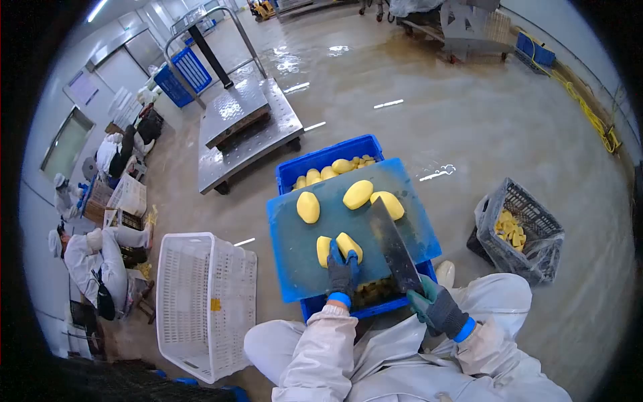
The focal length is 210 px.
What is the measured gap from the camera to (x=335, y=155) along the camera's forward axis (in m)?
0.785

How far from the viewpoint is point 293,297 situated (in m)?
0.569

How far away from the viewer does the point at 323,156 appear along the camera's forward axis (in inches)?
30.74

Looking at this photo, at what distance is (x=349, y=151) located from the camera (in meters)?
0.790

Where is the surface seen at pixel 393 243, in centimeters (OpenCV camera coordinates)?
(12.1, 6.4, 41.3)

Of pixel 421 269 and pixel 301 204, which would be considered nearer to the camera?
pixel 421 269

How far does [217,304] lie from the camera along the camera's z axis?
0.636m

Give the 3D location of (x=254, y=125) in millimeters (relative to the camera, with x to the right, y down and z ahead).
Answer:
(-465, -499, 1050)

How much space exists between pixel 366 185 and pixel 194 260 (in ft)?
3.368

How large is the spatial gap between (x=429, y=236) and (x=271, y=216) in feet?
1.604

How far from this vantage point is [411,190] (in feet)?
1.981

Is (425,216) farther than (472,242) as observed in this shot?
No

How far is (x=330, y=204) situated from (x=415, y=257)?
0.960ft

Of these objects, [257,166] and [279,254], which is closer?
[279,254]

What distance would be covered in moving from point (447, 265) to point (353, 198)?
51.7 cm

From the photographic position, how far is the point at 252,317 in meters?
0.857

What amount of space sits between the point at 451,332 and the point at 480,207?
674 mm

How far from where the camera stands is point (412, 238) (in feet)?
1.766

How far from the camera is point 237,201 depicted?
1186 mm

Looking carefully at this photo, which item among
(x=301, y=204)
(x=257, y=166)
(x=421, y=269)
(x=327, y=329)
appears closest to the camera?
(x=327, y=329)

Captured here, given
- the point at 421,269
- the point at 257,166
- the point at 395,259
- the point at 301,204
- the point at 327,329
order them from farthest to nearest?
the point at 257,166 > the point at 301,204 > the point at 421,269 > the point at 395,259 > the point at 327,329

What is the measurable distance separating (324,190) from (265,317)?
71.6cm

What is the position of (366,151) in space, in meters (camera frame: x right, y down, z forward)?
(0.132, -0.251, 0.826)
